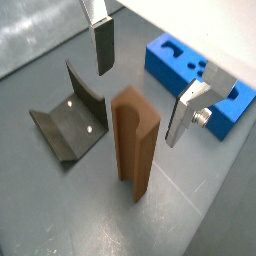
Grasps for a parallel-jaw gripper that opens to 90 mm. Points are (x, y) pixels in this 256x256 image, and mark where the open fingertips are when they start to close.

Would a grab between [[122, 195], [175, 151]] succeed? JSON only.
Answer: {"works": false, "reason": "slips"}

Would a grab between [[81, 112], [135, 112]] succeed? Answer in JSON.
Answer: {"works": false, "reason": "finger_hits_object"}

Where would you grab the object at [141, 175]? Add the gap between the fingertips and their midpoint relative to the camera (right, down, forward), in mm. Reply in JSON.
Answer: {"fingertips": [[113, 139], [173, 137]], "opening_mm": 68, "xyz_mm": [21, 8, 178]}

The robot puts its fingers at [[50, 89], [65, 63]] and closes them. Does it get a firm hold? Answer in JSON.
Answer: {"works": false, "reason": "misses"}

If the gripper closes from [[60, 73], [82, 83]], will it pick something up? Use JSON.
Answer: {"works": false, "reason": "slips"}

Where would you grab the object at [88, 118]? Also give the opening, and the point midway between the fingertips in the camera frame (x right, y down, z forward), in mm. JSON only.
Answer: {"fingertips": [[65, 91], [77, 67]], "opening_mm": 62, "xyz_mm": [-118, -84, 346]}

